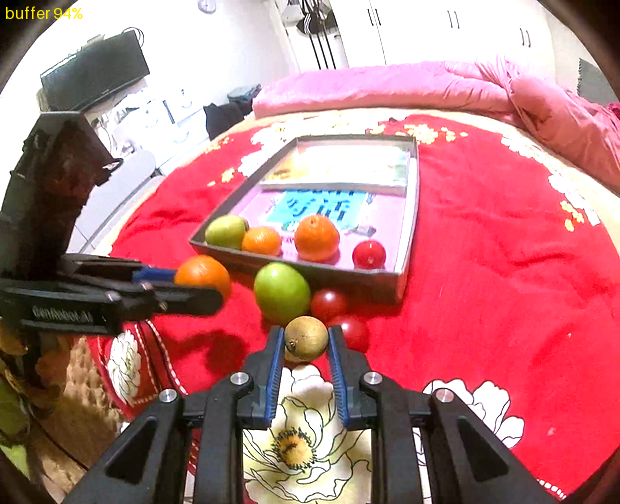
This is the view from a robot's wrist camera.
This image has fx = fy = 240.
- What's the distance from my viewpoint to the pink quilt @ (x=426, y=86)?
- approx. 48.3 cm
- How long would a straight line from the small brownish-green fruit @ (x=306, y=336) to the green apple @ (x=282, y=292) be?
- approx. 6.6 cm
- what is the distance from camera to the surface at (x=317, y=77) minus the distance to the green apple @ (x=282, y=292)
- approx. 50.4 cm
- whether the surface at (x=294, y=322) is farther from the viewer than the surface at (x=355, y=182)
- no
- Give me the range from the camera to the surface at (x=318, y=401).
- approx. 14.4 cm
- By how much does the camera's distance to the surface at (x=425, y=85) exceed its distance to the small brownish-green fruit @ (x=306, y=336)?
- approx. 37.3 cm
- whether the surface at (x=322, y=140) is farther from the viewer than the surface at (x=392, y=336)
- yes
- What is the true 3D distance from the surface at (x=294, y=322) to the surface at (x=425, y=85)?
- approx. 77.8 cm
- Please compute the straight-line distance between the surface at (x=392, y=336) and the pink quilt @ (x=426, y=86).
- approx. 74.5 cm
